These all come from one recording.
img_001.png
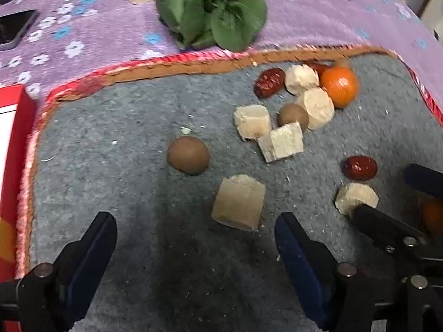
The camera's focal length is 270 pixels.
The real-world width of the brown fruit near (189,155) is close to 2.8cm.
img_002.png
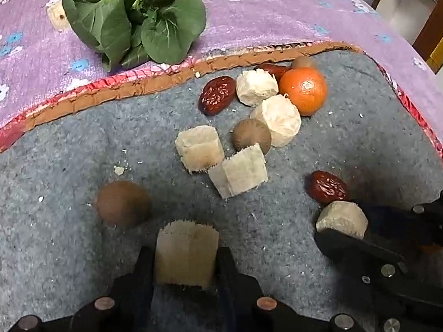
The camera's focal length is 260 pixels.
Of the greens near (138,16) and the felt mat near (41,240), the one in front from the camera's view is the felt mat.
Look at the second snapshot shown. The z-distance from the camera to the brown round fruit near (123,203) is 12.1cm.
